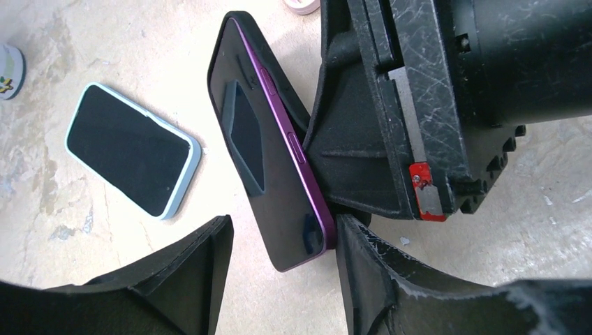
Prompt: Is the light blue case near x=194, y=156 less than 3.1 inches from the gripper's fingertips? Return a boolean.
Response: false

